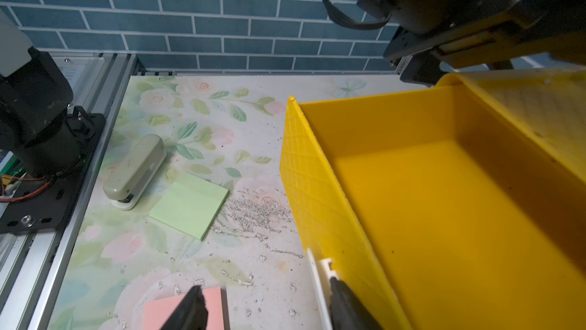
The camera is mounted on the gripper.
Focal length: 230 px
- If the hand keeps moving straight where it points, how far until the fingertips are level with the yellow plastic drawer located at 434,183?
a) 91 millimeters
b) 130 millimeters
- a)
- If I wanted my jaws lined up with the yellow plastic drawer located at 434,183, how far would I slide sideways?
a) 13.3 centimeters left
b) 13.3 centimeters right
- b)
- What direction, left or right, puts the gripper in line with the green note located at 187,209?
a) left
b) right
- a)
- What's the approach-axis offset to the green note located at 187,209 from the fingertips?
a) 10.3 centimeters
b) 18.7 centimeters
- b)
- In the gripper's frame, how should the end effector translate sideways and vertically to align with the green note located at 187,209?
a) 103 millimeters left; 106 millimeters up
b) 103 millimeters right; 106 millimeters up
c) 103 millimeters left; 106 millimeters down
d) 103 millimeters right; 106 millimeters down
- c)
